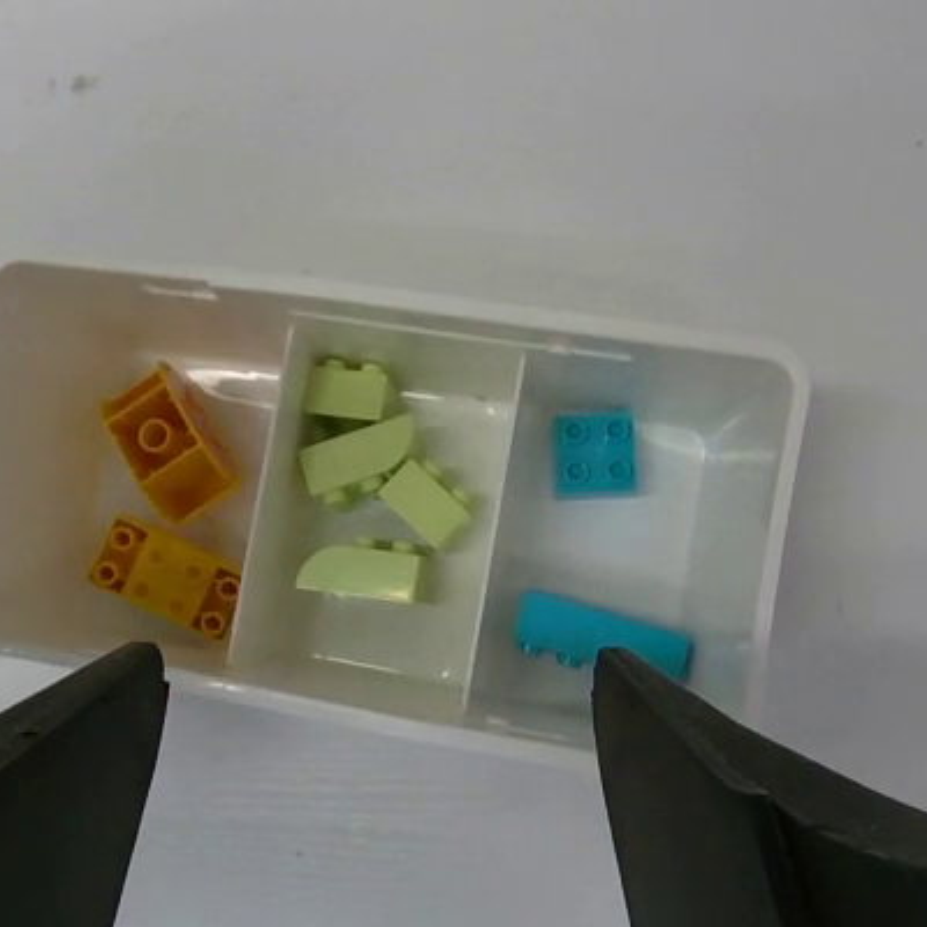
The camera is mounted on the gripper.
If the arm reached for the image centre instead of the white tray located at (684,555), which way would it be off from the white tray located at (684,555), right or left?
Left

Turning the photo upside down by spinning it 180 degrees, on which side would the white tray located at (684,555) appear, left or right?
Left

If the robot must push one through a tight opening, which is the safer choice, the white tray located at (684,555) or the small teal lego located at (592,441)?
The small teal lego

